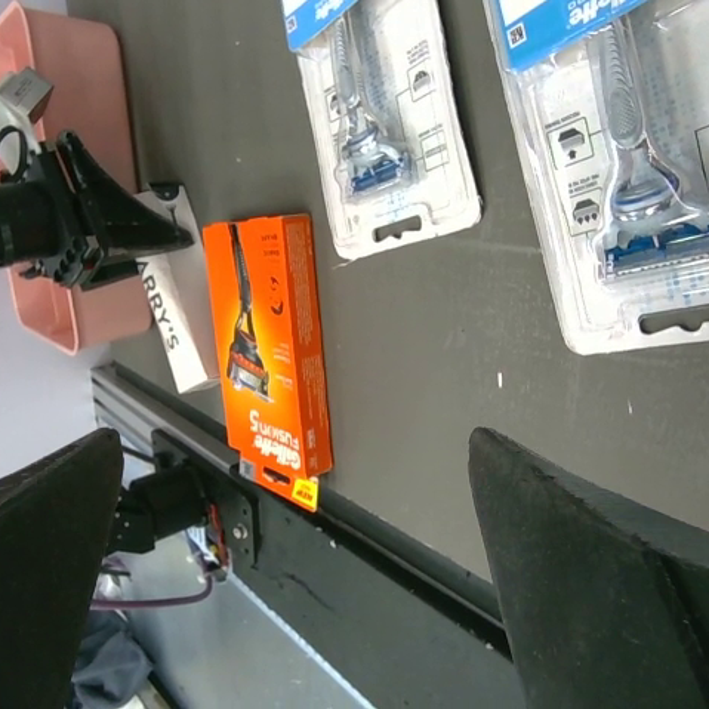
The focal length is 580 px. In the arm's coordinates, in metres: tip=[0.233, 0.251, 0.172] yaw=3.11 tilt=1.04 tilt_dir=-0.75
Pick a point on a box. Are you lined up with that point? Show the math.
Box: at (261, 262)
Spot straight below the gripper: (592, 348)
Error right in the picture ≈ -0.214 m
Error up in the picture ≈ 0.018 m
Picture right, in the arm's axes = (cos(yaw), sin(yaw)) = (cos(3.11), sin(3.11)) = (-1.000, 0.032)
Picture up, in the arm's axes = (-sin(yaw), cos(yaw)) = (-0.032, -1.000)
Move = error right · picture right + error up · picture up = -0.214 · (-1.000, 0.032) + 0.018 · (-0.032, -1.000) = (0.213, -0.025) m
Target = tip + move = (0.233, 0.251) + (0.213, -0.025) = (0.446, 0.226) m
Distance to move = √(0.213² + (-0.025)²) = 0.214 m
Lined up (within 0.02 m)? 0.214 ≥ 0.02, so no
